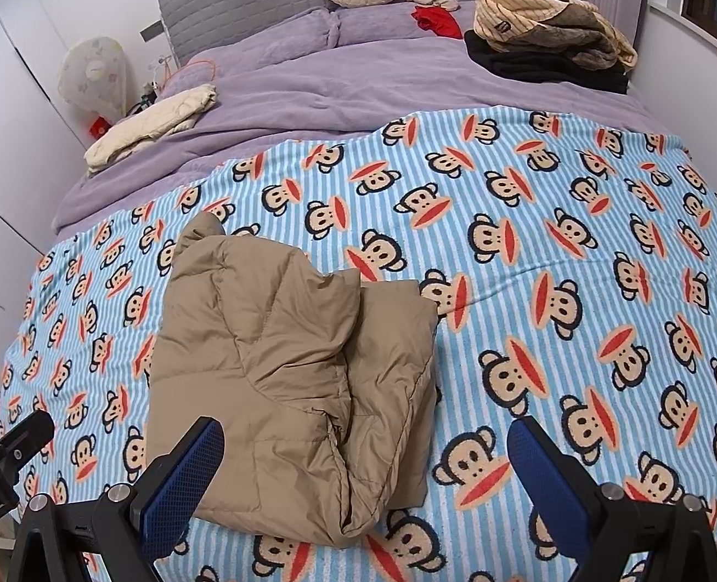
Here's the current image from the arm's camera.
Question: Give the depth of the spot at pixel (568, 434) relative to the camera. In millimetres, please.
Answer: Estimated at 282mm.

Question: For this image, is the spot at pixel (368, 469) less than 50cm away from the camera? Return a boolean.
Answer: True

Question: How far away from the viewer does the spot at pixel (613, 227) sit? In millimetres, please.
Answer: I'd say 403mm.

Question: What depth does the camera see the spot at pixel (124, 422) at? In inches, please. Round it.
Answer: Around 15in.

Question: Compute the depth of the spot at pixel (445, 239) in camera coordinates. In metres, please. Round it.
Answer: I'd say 0.44m.

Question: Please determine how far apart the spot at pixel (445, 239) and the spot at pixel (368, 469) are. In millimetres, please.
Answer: Estimated: 313mm.

